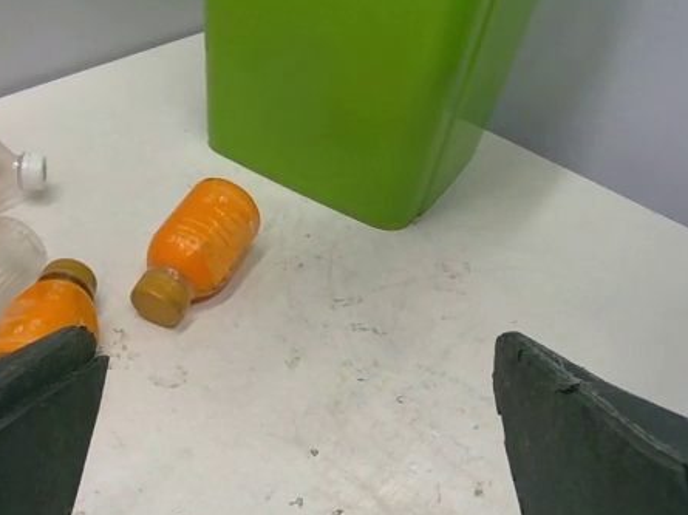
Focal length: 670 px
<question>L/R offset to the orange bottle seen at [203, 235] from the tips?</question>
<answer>Left 0.081 m</answer>
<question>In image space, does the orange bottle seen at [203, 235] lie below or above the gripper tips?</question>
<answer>Above</answer>
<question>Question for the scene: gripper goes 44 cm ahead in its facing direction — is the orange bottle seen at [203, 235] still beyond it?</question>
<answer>No</answer>
